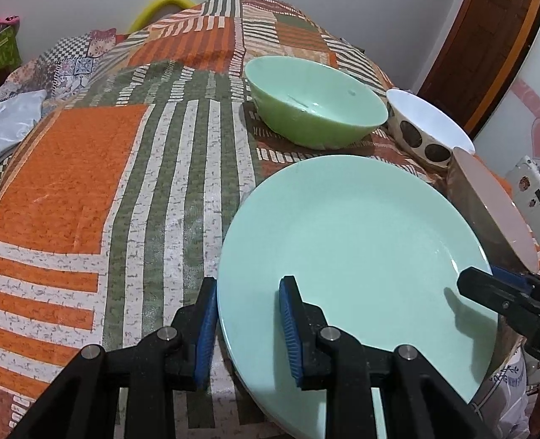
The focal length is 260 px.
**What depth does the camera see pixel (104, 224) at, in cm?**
14.5 centimeters

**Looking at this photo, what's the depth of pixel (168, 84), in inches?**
10.5 inches

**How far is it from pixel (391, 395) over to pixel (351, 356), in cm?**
2.0 centimeters

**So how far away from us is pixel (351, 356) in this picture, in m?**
0.066 meters

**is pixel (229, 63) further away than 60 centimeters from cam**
no

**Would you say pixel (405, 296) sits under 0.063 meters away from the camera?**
no

